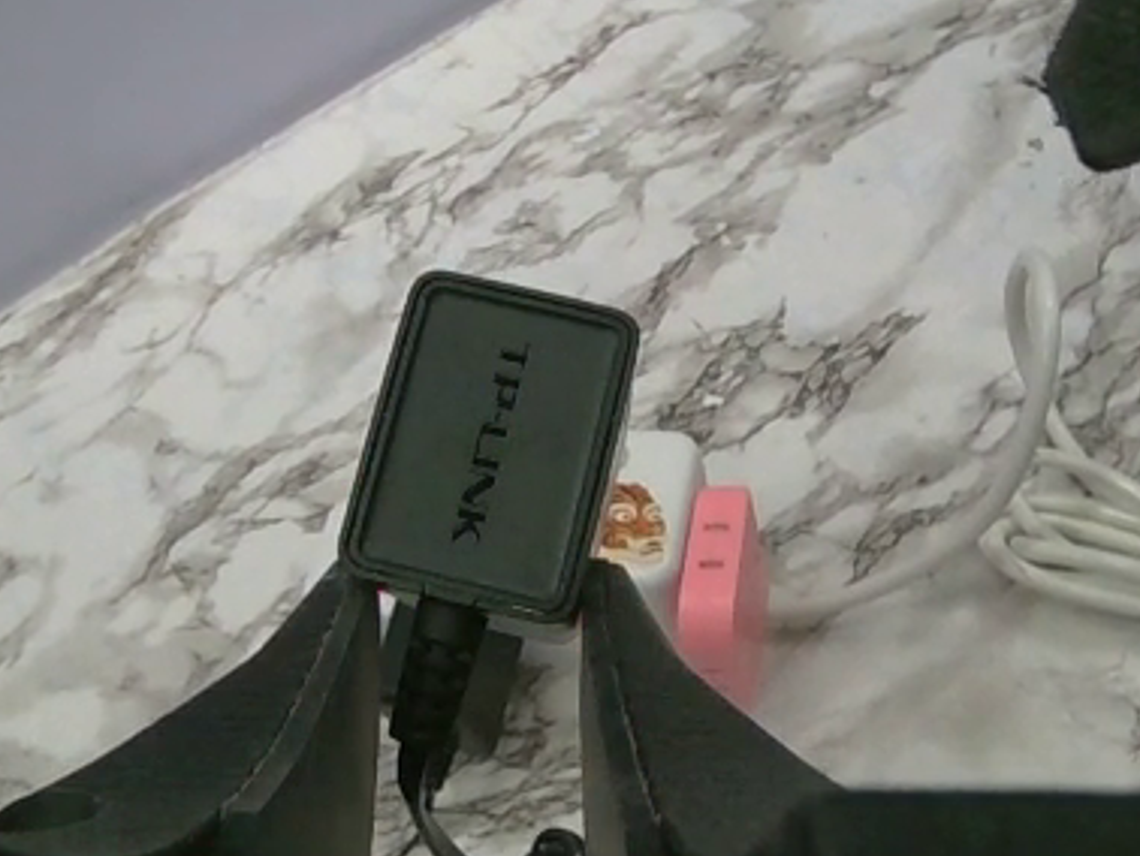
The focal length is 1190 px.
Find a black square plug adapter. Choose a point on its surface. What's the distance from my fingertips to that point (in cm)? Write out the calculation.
Where the fingertips would meet: at (484, 589), depth ~ 14.9 cm
Black square plug adapter: at (484, 483), depth ~ 12.4 cm
Forward = object depth - fingertip depth = 12.4 - 14.9 = -2.5 cm
Right of the fingertips ~ 0.1 cm
Down from the fingertips ~ -1.4 cm
Straight-line distance = sqrt(forward**2 + right**2 + down**2) = sqrt((-2.5)**2 + 0.1**2 + (-1.4)**2) = 2.9 cm
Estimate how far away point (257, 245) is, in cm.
62.1
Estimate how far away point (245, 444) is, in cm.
54.6
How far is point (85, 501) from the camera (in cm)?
55.5
